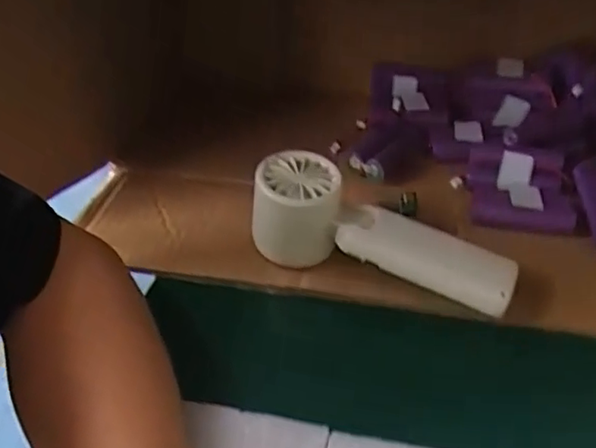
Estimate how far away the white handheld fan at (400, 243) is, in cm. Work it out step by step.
Opposite edges: (253, 200), (517, 263)
Actual size: about 16.6 cm
Size in pixels = sqrt((517 - 253)^2 + (263 - 200)^2) = 271 px
Focal length: about 610 px
Distance = focal length * actual size / size in pixels = 610 * 16.6 / 271 = 37.4 cm
